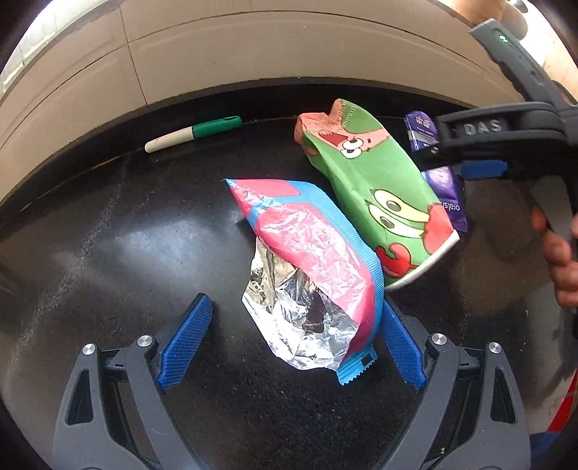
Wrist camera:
Find the real distance, not the image one, between the spot at pixel <247, 148> and the spot at pixel <296, 115>.
2.7 inches

What distance is there between the spot at pixel <172, 294> and the spot at pixel <371, 107>?
10.2 inches

Tell me how far into the scene the spot at pixel <172, 294> sits, measured from the camera.
4.7 inches

Verify: the spot at pixel <421, 353> has smaller depth from the camera than the spot at pixel <296, 115>. Yes or no?
yes

Can you tell if the spot at pixel <122, 187> is closer to the camera than the spot at pixel <371, 107>? Yes or no?
yes

